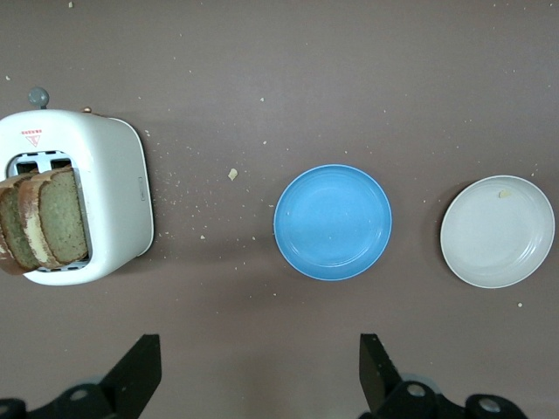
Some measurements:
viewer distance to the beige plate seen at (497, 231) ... 576 mm
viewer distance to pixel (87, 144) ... 407 mm
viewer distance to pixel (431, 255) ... 602 mm
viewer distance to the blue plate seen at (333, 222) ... 583 mm
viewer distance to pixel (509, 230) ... 577 mm
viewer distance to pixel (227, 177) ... 573 mm
